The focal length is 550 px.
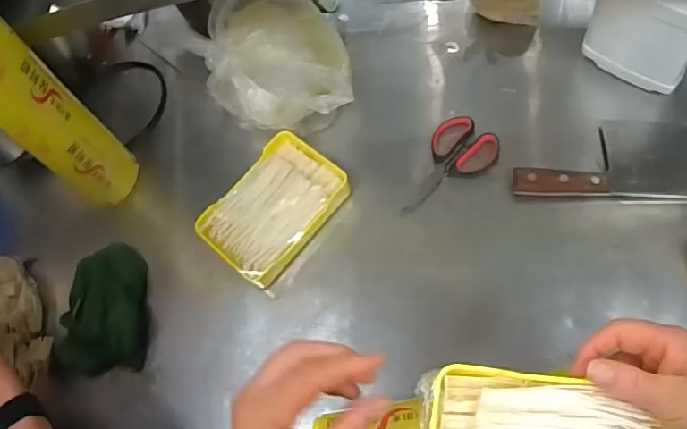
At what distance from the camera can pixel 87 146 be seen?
642 mm

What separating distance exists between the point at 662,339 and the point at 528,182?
340mm

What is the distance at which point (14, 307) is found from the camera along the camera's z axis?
25.45 inches

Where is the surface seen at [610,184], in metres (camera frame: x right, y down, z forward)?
(0.312, -0.040, 0.593)

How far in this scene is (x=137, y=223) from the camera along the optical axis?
760 millimetres

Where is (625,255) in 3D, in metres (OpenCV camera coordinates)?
(0.319, 0.044, 0.566)

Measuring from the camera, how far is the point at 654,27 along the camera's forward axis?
0.537 m

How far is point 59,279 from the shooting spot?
717 millimetres

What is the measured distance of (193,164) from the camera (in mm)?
759

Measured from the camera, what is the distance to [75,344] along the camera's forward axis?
2.065ft

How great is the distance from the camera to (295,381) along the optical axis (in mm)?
298

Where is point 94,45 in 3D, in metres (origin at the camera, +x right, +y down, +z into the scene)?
(-0.448, -0.301, 0.874)

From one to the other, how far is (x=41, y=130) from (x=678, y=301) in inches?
29.71

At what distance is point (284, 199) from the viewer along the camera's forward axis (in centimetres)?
64.4
